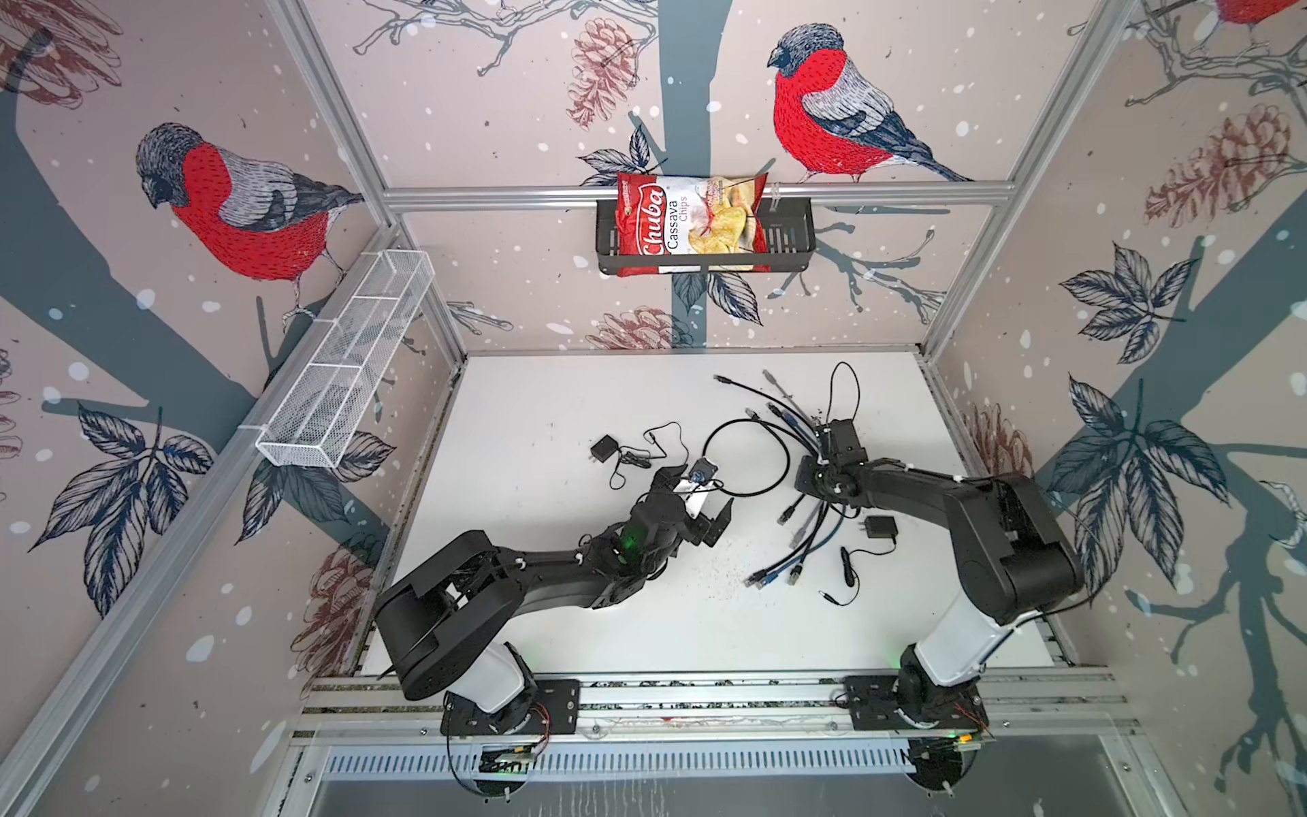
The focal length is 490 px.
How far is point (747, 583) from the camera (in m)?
0.86
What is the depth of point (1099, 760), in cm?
71.2
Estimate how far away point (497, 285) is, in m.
1.14
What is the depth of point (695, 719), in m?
0.73
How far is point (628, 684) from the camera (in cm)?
77.5
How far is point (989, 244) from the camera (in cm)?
103.5
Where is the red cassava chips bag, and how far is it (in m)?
(657, 214), 0.909 m
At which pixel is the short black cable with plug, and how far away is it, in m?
(850, 575), 0.865 m
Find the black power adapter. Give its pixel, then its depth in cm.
(604, 448), 104.0 cm
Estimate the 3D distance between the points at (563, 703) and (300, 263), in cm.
79.4
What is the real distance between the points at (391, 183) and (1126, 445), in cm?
132.7
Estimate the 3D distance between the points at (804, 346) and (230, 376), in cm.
114.1
